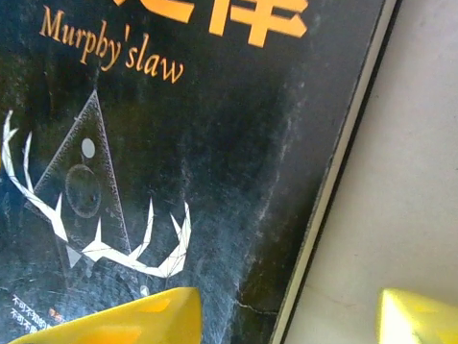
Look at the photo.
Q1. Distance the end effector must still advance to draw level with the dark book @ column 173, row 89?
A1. Roughly 1.8 inches

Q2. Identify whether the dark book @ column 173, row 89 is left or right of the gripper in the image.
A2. Left

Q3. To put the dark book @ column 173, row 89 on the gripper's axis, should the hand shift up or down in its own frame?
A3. Up

